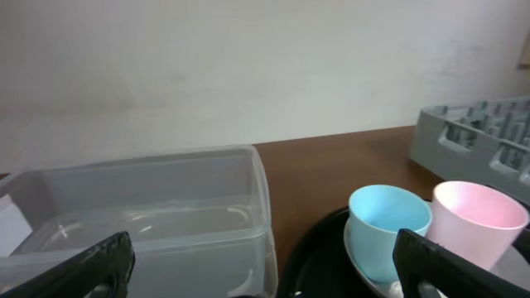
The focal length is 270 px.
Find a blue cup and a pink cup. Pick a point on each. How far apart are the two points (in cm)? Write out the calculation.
Blue cup: pixel (389, 209), depth ~ 31.1 cm
Pink cup: pixel (459, 230), depth ~ 26.1 cm
Offset in the image plane ~ 4.7 cm
Depth offset = 31.1 - 26.1 = 5.0 cm
Straight-line distance = sqrt(offset in the image plane**2 + depth offset**2) = sqrt(4.7**2 + 5.0**2) = 6.9 cm
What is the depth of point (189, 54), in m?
0.541
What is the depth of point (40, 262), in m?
0.211
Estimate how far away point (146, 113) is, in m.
0.570
